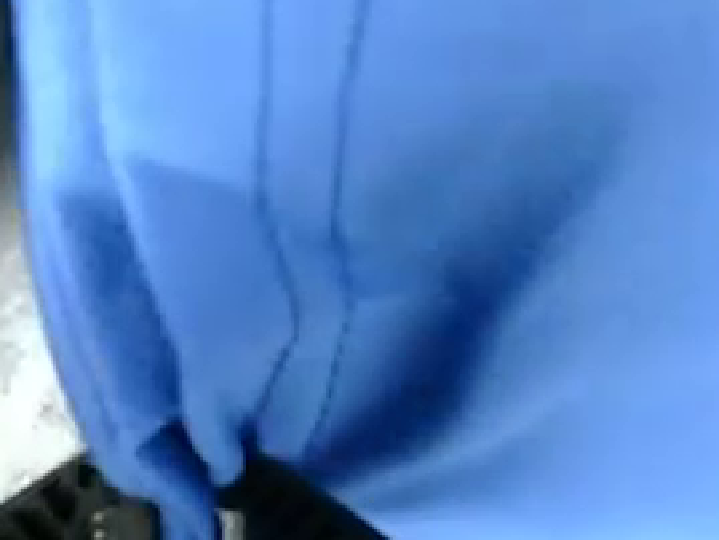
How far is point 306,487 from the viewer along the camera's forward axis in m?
0.109

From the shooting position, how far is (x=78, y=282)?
92 mm

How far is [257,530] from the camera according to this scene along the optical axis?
10.5 cm

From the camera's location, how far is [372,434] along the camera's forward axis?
11.4 centimetres

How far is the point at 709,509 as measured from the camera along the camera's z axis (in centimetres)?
12.3

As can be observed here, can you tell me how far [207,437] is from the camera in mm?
105

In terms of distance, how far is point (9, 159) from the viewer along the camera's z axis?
0.280 feet

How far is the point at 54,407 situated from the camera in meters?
0.101
